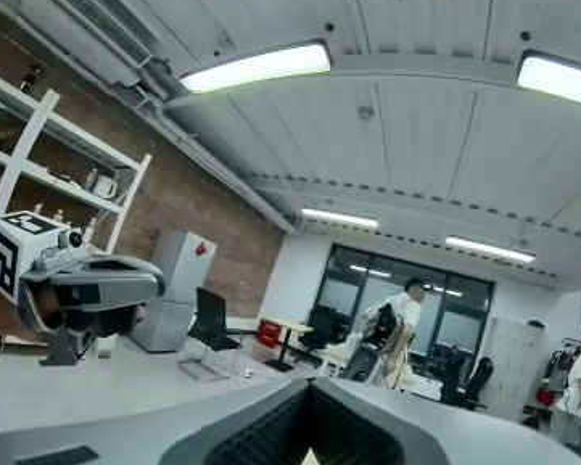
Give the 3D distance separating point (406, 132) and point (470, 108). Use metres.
0.64
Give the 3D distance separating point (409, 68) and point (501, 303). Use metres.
4.72
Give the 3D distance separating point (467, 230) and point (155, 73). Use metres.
4.52
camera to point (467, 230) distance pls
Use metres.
3.20
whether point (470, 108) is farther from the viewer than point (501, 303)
nope
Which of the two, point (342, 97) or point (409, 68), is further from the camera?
point (342, 97)
